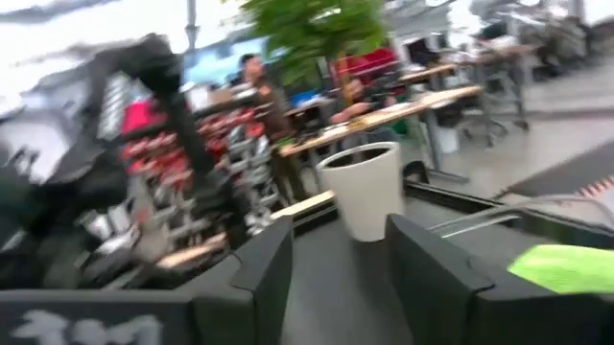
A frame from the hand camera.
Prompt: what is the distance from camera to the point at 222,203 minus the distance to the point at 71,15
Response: -284.9 cm.

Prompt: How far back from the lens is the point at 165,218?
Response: 208.9 cm.

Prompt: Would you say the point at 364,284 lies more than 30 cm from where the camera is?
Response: Yes.

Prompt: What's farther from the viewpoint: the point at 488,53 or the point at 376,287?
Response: The point at 488,53.

